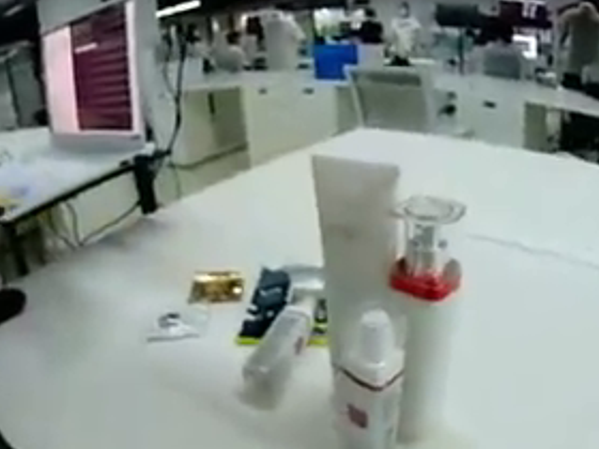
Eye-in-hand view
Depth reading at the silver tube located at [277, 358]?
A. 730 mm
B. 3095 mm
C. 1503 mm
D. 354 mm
D.
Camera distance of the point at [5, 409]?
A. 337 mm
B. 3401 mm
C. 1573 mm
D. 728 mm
A.
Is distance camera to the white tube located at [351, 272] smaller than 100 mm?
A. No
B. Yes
A.
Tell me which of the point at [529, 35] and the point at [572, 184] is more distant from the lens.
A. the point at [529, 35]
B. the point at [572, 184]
A.
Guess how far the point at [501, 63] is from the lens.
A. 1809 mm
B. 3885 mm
B.
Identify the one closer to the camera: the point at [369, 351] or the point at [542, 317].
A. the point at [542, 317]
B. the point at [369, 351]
B.
